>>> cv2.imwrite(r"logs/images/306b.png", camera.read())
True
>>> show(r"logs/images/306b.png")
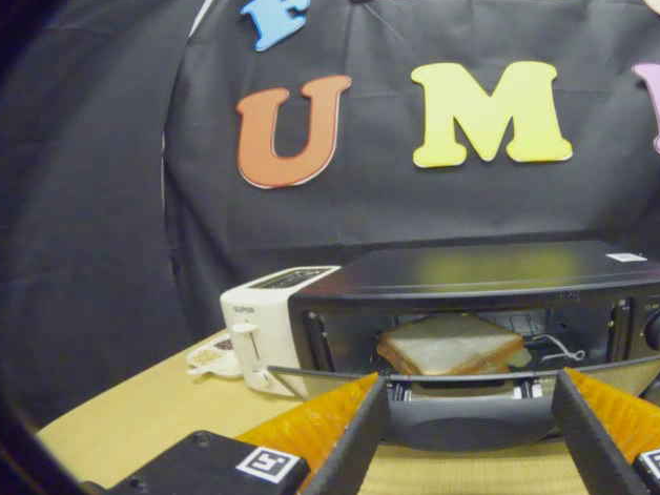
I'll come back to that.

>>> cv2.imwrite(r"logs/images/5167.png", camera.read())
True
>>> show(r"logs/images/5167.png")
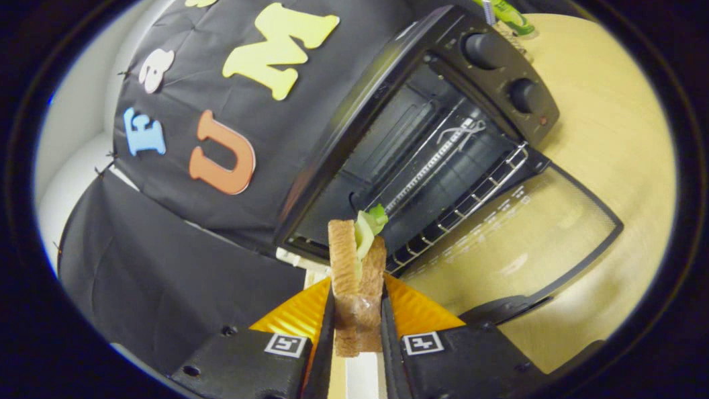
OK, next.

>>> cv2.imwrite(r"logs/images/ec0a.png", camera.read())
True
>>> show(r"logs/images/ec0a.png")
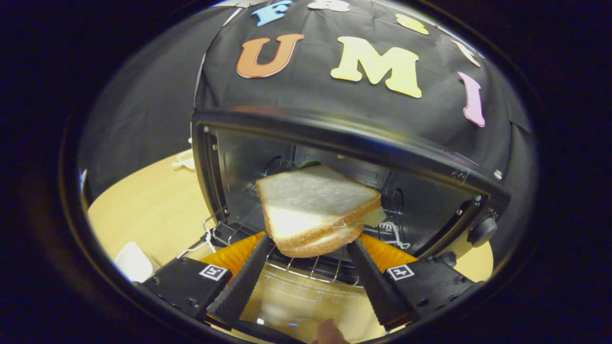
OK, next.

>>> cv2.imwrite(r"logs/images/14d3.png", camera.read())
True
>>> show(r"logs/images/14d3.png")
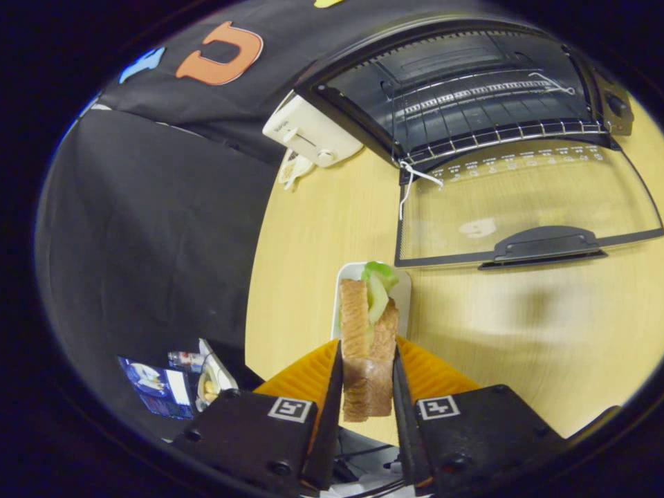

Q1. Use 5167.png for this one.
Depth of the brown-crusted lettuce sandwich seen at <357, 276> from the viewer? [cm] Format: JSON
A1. {"estimate_cm": 11.4}

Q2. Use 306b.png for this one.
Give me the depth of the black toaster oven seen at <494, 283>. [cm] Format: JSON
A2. {"estimate_cm": 22.7}

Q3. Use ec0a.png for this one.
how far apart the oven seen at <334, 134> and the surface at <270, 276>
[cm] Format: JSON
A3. {"estimate_cm": 18.5}

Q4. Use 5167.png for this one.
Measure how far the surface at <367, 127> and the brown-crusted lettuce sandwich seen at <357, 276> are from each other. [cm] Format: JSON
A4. {"estimate_cm": 11.7}

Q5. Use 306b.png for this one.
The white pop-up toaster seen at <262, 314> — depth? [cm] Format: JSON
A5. {"estimate_cm": 40.3}

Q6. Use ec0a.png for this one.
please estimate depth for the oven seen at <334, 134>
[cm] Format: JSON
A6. {"estimate_cm": 7.7}

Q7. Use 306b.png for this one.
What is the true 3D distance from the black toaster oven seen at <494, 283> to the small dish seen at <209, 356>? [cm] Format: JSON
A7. {"estimate_cm": 50.9}

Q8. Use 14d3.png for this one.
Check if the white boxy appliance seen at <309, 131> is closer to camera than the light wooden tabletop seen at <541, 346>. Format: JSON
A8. {"estimate": false}

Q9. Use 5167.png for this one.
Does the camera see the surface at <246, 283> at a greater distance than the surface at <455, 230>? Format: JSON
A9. {"estimate": true}

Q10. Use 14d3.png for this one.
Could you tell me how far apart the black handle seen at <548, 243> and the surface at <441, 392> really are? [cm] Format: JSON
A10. {"estimate_cm": 13.5}

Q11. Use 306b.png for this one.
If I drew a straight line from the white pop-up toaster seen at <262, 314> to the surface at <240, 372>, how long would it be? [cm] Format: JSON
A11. {"estimate_cm": 16.5}

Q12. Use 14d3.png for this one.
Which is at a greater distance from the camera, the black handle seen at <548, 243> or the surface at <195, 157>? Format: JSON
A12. {"estimate": "surface at <195, 157>"}

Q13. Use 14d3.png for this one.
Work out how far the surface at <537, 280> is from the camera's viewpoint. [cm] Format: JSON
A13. {"estimate_cm": 12.8}

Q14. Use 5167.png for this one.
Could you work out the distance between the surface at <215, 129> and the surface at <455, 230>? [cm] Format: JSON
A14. {"estimate_cm": 81.8}

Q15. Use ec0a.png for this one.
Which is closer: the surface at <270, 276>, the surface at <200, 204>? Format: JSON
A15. {"estimate": "surface at <270, 276>"}

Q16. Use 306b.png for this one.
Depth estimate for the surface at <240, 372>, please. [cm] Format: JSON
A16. {"estimate_cm": 49.0}

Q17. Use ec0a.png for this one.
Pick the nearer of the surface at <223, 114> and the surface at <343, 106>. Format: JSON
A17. {"estimate": "surface at <223, 114>"}

